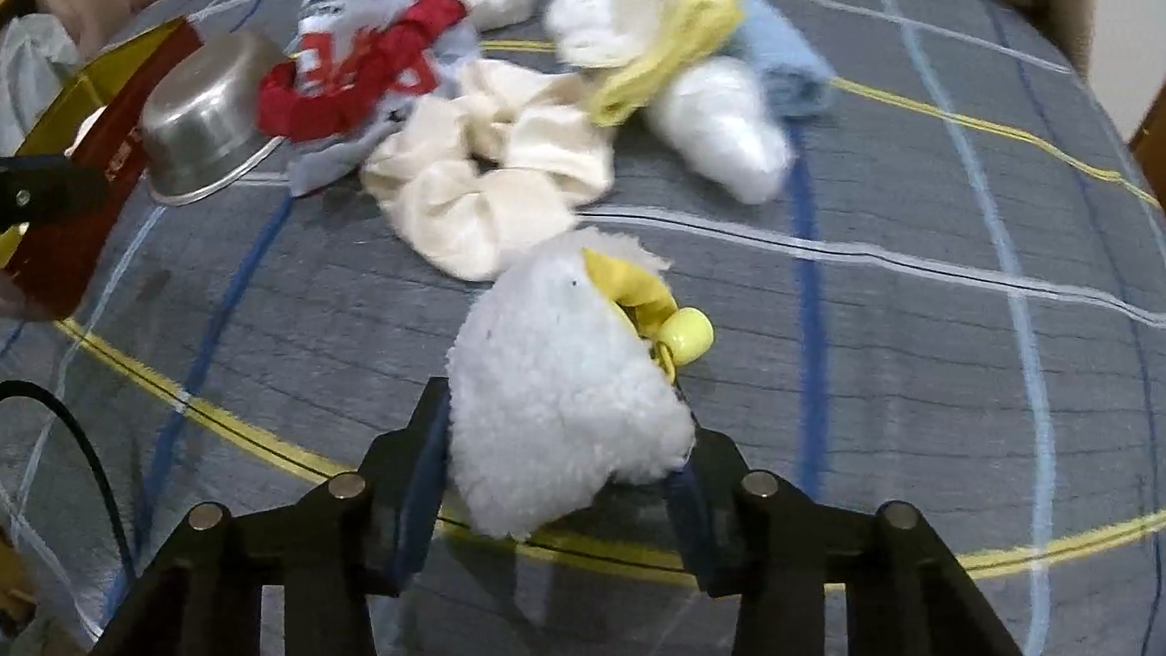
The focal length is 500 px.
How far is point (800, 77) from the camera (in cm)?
17.6
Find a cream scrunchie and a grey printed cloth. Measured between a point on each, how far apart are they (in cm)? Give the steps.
Cream scrunchie: pixel (513, 116), depth ≈ 18.2 cm
Grey printed cloth: pixel (956, 320), depth ≈ 13.6 cm
Offset in the image plane ≈ 17.9 cm
Depth offset = 18.2 − 13.6 = 4.6 cm
Distance = √(offset in the image plane² + depth offset²) = √(17.9² + 4.6²) = 18.5 cm
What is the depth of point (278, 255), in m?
0.178
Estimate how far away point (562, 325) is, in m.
0.082
